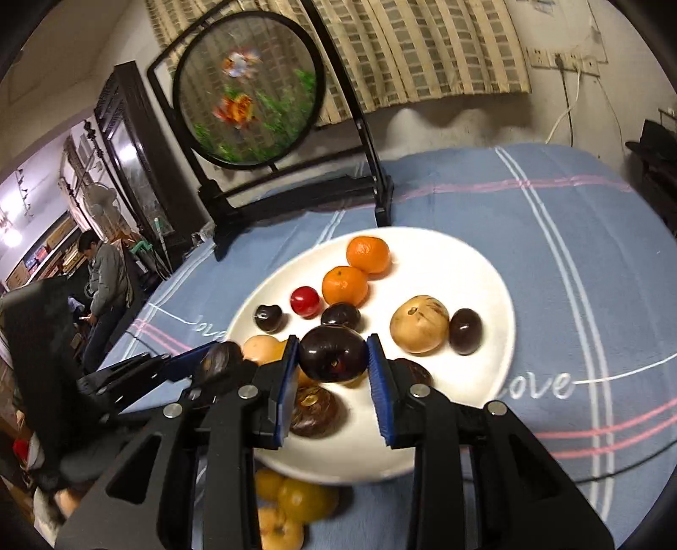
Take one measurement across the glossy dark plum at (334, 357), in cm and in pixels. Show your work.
Actual size ~ 2.6 cm
Opposite edges: (334, 325), (334, 382)
Apparent size = 382 - 325 = 57 px
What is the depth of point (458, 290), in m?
0.21
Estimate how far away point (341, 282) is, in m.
0.24
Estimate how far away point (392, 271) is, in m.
0.27
